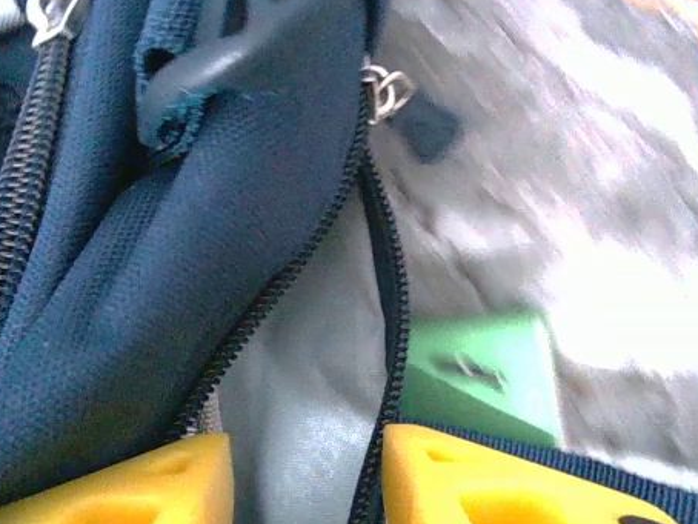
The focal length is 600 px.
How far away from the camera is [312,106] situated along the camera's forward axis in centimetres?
8.6

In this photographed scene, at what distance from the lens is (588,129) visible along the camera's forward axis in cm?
14.1

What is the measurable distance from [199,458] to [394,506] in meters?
0.029

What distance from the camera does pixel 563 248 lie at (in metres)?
0.145

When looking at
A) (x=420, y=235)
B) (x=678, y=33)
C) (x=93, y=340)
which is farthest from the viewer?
(x=420, y=235)

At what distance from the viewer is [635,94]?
136 mm

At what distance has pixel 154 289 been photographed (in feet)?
0.247

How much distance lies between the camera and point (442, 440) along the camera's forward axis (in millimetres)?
87

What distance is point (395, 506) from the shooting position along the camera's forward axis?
0.283 ft

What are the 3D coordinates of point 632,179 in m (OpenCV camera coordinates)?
(0.063, -0.019, 0.138)

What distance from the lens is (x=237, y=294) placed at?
8.4 centimetres

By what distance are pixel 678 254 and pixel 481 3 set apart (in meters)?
0.074

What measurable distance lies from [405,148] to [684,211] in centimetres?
6.5

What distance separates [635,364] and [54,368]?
122 mm

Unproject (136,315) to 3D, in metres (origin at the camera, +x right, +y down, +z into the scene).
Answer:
(-0.027, 0.007, 0.074)

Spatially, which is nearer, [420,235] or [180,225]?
[180,225]

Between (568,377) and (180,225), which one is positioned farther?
(568,377)

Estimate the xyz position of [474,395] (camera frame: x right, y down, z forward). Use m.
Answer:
(0.031, 0.033, 0.154)

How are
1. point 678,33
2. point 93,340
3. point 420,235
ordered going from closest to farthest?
point 93,340 < point 678,33 < point 420,235

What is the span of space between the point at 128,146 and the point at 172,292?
26 millimetres

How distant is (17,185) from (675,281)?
0.429 ft

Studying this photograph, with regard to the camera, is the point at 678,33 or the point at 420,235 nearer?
the point at 678,33

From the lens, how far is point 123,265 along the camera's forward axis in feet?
0.256
